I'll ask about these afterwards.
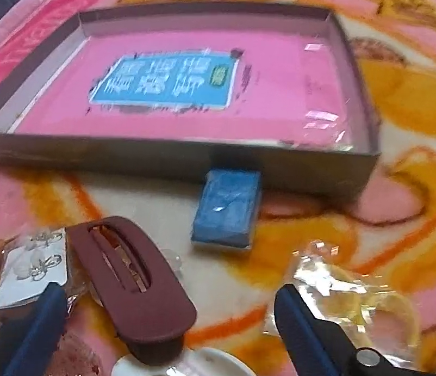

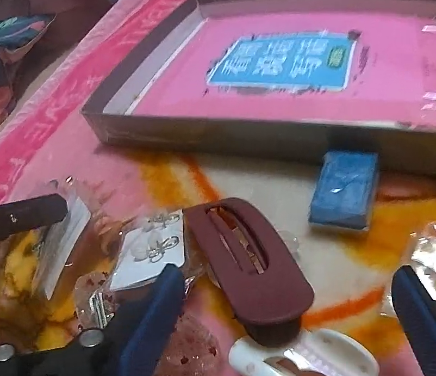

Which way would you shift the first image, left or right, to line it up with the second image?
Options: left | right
right
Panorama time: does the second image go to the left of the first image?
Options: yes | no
yes
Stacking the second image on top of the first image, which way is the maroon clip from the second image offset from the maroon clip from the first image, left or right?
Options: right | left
right
